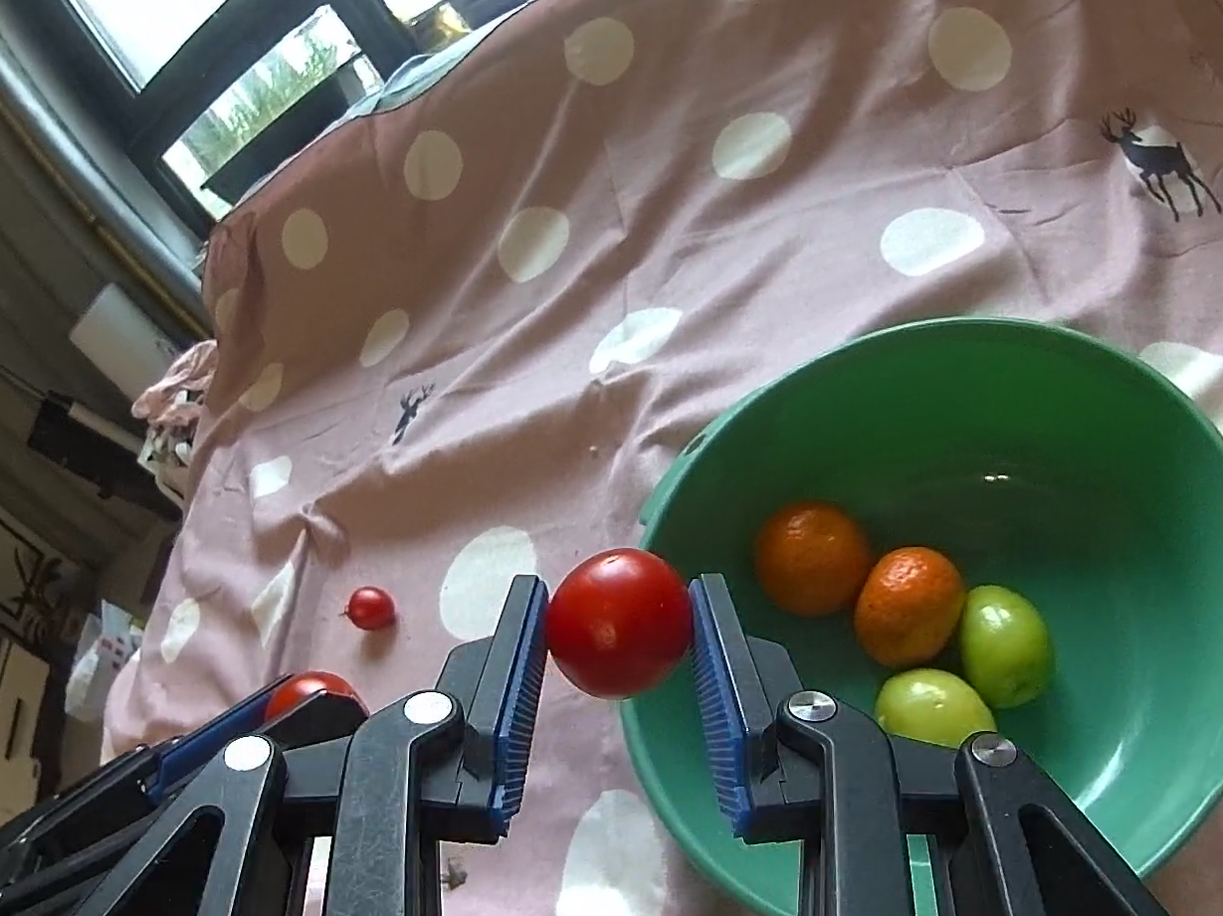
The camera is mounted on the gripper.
Not the length, the width: how wide is the red tomato at (620, 625) in mm? Reply in plain English.
29 mm wide.
Any idea how far the red tomato at (620, 625) is from the round green plastic bowl at (1023, 450) in mm? Reply in plain English.
About 188 mm.
Checking: how far is the round green plastic bowl at (1023, 450) from my camera right now in mm? Reply in plain English.
About 204 mm.
